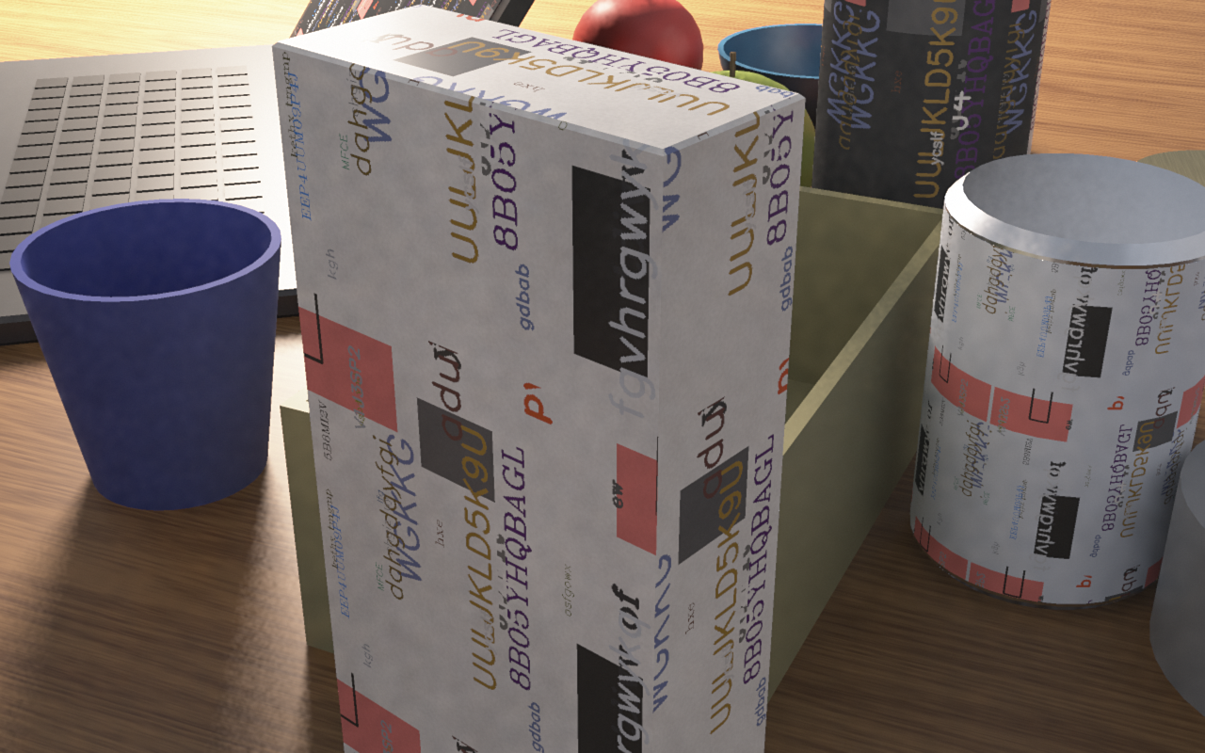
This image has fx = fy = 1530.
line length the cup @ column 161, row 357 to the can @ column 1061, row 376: 0.25 m
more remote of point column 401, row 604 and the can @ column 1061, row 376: the can @ column 1061, row 376
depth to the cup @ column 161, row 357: 0.44 m
